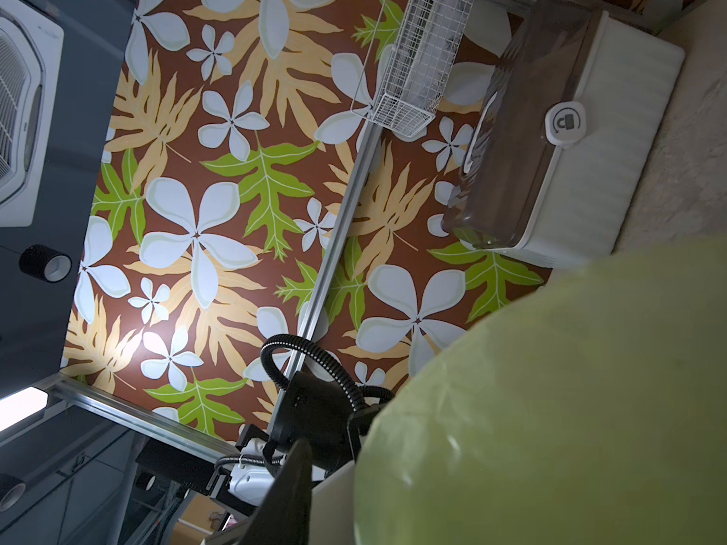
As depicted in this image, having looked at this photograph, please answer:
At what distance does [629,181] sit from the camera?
45.9cm

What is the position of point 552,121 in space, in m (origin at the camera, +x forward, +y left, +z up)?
(0.439, -0.253, 0.190)

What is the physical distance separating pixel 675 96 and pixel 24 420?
123.4 centimetres

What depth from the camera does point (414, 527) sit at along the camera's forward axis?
8.2cm

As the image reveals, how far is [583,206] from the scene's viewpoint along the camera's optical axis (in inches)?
18.02

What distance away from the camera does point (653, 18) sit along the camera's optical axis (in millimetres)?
562

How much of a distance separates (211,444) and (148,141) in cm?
63.3

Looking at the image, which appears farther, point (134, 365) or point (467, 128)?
point (134, 365)

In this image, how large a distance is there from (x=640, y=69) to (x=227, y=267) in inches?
29.88

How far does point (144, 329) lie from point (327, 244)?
1.503 ft

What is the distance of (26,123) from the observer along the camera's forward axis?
1.429 metres

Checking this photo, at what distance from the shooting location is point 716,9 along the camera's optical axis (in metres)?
0.437

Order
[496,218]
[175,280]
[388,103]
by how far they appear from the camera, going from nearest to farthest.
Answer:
[496,218] → [388,103] → [175,280]

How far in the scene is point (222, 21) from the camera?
0.624 meters

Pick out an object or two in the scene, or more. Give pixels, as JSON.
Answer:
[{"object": "bag", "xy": [590, 384]}]

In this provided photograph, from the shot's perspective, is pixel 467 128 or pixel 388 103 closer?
pixel 388 103

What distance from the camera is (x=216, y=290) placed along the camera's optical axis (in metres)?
0.693

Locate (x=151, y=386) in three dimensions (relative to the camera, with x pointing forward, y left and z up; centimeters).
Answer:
(72.7, 49.5, -24.8)
